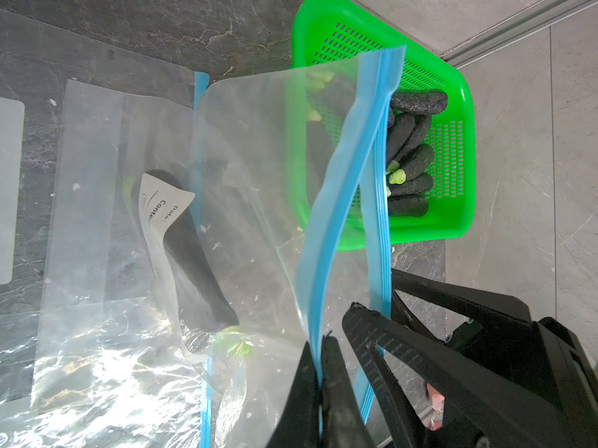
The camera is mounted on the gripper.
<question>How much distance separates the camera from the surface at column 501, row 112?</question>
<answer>508 mm.</answer>
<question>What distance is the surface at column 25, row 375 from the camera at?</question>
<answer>233 mm.</answer>
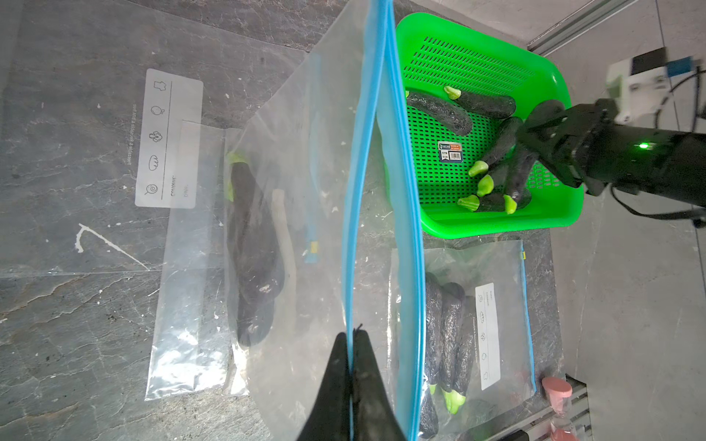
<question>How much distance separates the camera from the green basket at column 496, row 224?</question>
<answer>326 mm.</answer>
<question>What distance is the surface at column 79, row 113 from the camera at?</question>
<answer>241 mm.</answer>
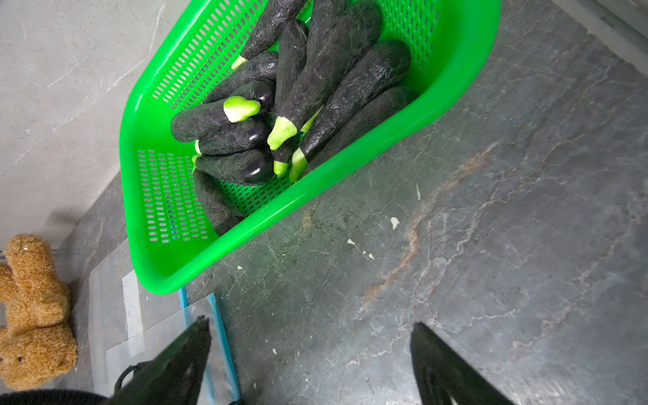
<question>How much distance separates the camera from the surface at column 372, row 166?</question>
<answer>233 mm.</answer>
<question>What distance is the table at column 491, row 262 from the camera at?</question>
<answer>179 mm.</answer>
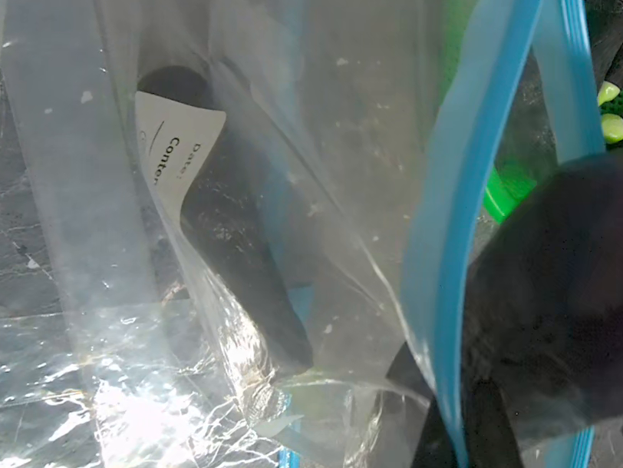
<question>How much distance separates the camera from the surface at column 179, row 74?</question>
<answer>308 mm.</answer>
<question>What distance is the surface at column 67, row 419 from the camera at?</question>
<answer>319 mm.</answer>
